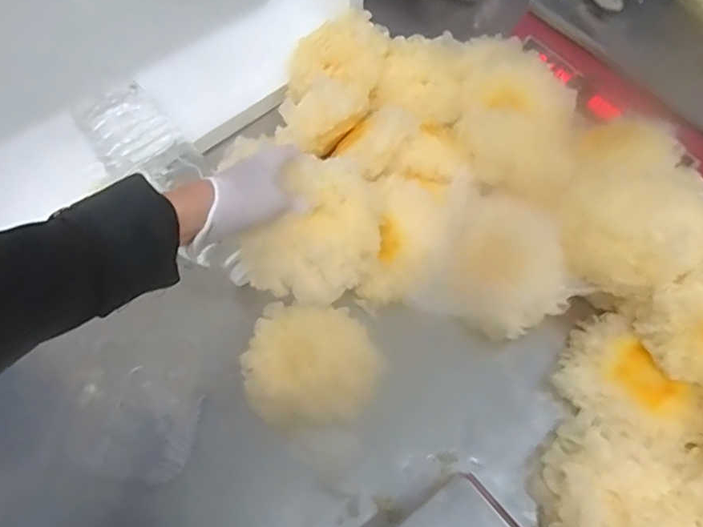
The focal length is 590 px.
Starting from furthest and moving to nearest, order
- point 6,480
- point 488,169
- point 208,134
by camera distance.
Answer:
point 208,134
point 488,169
point 6,480

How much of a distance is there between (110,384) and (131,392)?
21mm

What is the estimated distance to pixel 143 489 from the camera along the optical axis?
20.23 inches

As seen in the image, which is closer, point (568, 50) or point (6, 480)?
point (6, 480)

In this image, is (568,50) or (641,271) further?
(568,50)

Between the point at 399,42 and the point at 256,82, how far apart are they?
0.609 feet

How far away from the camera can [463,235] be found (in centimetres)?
58.1

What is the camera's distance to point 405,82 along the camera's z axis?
682mm

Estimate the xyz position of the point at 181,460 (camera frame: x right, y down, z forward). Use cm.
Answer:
(-15.3, 17.6, 52.5)

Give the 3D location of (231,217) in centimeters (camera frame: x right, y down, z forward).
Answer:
(-9.3, -3.6, 44.7)

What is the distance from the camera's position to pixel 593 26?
27.44 inches

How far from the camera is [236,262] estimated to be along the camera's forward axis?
585 millimetres

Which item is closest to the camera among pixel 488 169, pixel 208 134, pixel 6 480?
pixel 6 480

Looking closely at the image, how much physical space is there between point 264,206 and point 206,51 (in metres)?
0.39

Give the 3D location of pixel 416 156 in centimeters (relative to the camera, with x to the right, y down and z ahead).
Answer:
(6.9, -11.6, 63.4)

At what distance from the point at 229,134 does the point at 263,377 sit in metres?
0.33

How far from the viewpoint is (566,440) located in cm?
52.6

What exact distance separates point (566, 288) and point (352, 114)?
27.6 centimetres

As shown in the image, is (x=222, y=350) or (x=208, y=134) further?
(x=208, y=134)

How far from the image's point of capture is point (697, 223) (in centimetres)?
51.2

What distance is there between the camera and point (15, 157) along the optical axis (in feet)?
2.18

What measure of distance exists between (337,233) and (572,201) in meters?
0.23

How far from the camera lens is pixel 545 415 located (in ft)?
1.83
